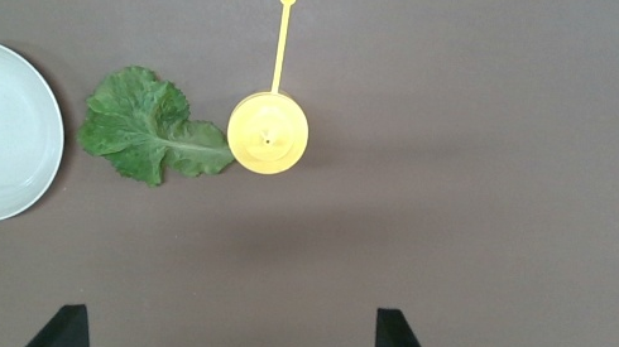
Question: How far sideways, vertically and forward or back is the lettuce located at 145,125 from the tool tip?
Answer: Left: 0.117 metres, up: 0.036 metres, forward: 0.365 metres

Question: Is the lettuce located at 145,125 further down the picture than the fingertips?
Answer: No

